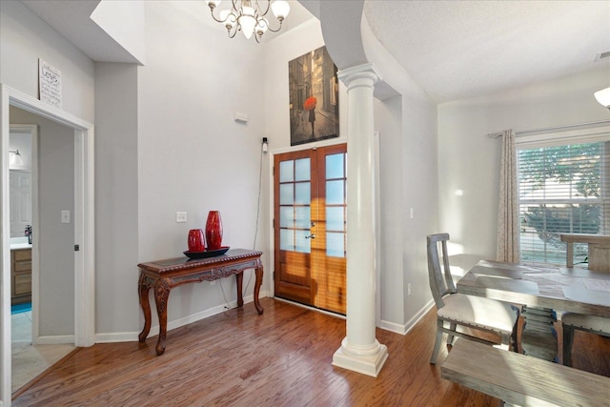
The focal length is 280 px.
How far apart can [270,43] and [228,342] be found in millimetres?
3847

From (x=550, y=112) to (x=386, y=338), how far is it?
10.4ft

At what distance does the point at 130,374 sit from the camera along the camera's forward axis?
7.07 feet

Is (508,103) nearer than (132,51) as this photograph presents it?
No

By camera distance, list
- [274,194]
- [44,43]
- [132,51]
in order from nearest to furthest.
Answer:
[44,43] < [132,51] < [274,194]

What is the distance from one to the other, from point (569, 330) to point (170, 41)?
4432 millimetres

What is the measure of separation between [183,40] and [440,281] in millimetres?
3612

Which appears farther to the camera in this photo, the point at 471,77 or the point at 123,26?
the point at 471,77

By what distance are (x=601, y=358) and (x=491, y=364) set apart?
186cm

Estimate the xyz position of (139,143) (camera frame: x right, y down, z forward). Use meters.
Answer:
(-1.61, -0.59, 2.73)

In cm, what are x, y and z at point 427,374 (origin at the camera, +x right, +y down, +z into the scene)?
(93, 130, 212)

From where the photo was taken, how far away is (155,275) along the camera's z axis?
249 centimetres

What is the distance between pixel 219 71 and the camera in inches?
136

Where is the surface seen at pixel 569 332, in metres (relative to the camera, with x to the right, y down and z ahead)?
(1.98, 0.96, 2.10)

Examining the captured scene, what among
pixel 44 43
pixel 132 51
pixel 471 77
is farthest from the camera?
pixel 471 77

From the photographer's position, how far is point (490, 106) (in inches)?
141

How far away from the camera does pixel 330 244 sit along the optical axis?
11.0 feet

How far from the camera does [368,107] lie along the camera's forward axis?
227 cm

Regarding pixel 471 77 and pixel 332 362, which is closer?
pixel 332 362

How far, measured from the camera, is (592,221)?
3.08 metres

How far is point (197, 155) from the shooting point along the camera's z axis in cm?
322

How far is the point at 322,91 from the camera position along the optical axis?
338cm

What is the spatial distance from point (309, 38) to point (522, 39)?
2.24 metres
